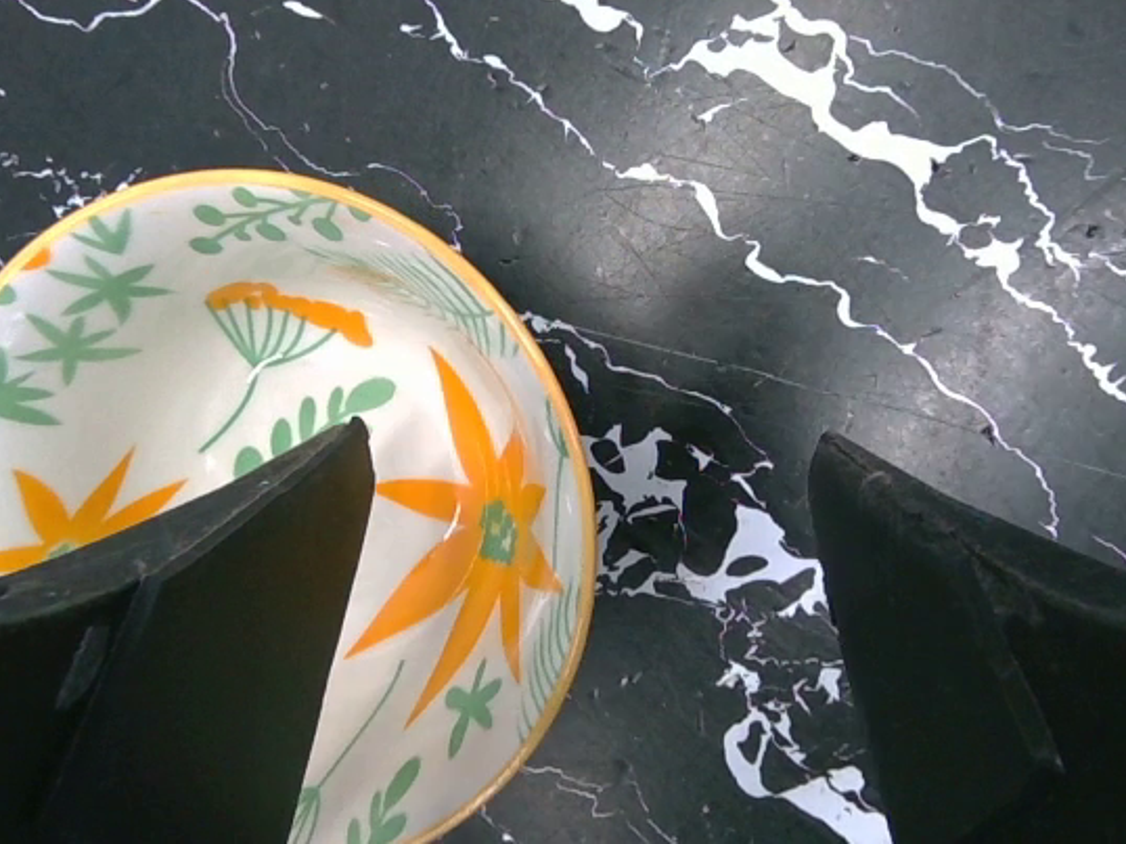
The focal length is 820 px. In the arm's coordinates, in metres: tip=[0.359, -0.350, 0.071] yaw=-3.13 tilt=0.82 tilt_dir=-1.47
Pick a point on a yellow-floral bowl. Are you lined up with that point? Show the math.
Yellow-floral bowl: pixel (204, 319)
Where the gripper would land if it went straight down: (585, 451)
Gap right in the image ≈ -0.077 m
Gap up in the image ≈ 0.024 m
Image right, in the arm's axes = (cos(yaw), sin(yaw)) = (cos(-3.13), sin(-3.13)) = (-1.000, -0.012)
Image up, in the arm's axes = (-sin(yaw), cos(yaw)) = (0.012, -1.000)
Move = gap right × image right + gap up × image up = -0.077 × (-1.000, -0.012) + 0.024 × (0.012, -1.000) = (0.077, -0.023) m
New position = tip + move = (0.359, -0.350) + (0.077, -0.023) = (0.436, -0.373) m
Distance to move = √(0.077² + (-0.023)²) = 0.080 m
Lined up (within 0.02 m)? 0.080 ≥ 0.02, so no
